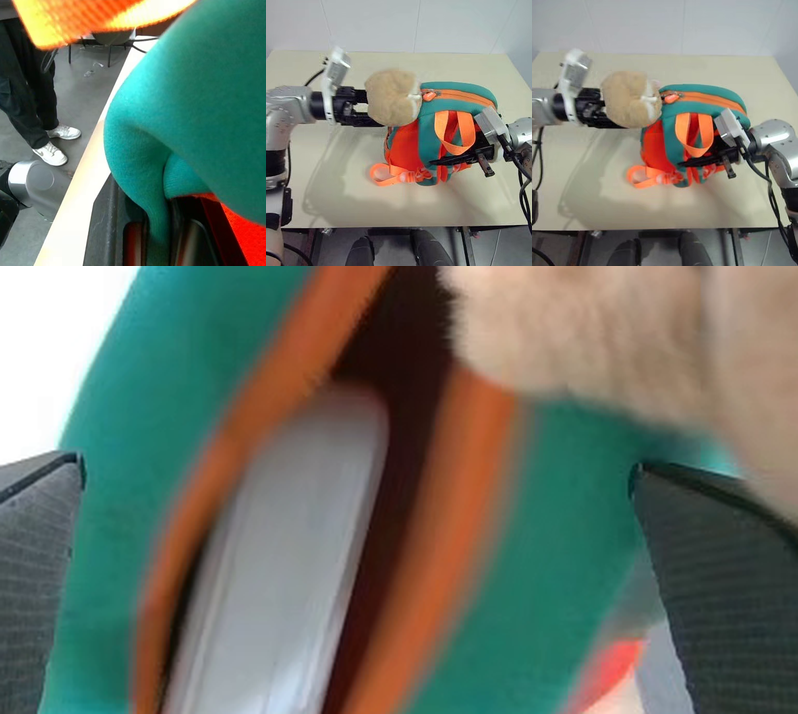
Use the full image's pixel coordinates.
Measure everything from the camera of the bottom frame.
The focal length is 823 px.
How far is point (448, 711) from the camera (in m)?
0.118
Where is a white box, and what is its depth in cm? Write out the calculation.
Location: (280, 615)
Endpoints: (193, 578), (343, 617)
Apparent size = √((343 − 193)² + (617 − 578)²) = 155 px
True size ≈ 2.4 cm
Distance = focal length × true size / apparent size = 823 × 2.4 / 155 = 12.7 cm
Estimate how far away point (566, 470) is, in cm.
10.3
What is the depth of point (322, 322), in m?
0.110
